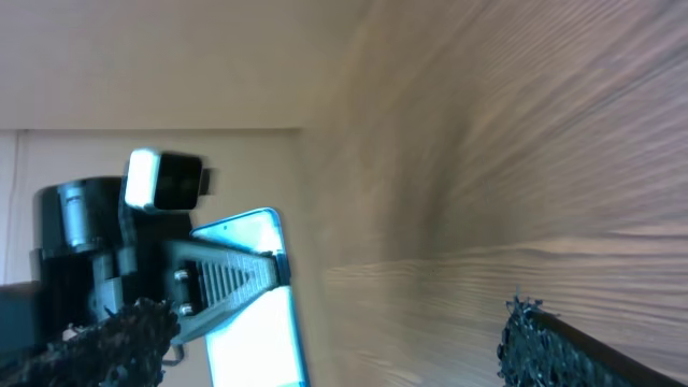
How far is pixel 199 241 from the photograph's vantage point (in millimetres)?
217

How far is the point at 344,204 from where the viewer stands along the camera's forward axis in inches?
27.37

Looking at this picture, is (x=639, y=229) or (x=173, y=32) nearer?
(x=639, y=229)

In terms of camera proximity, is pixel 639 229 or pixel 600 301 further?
pixel 600 301

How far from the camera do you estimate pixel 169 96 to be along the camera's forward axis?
0.70 meters

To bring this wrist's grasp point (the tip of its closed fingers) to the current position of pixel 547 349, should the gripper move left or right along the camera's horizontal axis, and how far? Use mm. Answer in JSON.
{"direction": "right", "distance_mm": 46}

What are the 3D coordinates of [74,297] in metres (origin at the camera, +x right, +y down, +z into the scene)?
(-0.201, 0.079, 0.261)

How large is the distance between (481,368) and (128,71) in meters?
0.69

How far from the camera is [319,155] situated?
0.81 metres

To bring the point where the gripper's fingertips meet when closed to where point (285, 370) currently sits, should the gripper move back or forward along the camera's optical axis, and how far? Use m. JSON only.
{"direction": "forward", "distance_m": 0.104}

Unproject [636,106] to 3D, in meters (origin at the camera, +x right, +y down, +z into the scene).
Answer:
(0.176, -0.051, 0.205)

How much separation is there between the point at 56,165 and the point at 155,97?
298 mm

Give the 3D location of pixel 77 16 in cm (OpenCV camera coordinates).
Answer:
(-34.9, -23.3, 45.8)

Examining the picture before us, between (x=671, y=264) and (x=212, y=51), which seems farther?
(x=212, y=51)

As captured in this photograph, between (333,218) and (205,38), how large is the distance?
420 mm

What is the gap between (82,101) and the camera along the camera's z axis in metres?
0.68

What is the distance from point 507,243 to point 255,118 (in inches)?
27.20

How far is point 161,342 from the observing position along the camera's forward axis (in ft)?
0.30

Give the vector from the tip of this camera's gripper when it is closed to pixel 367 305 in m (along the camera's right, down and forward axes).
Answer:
(0.048, 0.172, 0.538)

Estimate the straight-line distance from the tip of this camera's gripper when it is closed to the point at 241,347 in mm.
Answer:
148

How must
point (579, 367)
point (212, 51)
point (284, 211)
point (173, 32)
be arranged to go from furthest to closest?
1. point (284, 211)
2. point (212, 51)
3. point (173, 32)
4. point (579, 367)

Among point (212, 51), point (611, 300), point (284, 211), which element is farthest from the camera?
point (284, 211)

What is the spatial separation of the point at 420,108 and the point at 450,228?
14.4 centimetres

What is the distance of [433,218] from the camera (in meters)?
0.41

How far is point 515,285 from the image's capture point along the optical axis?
12.07 inches

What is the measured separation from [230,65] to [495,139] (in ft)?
1.60

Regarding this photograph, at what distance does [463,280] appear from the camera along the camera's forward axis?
1.222 feet
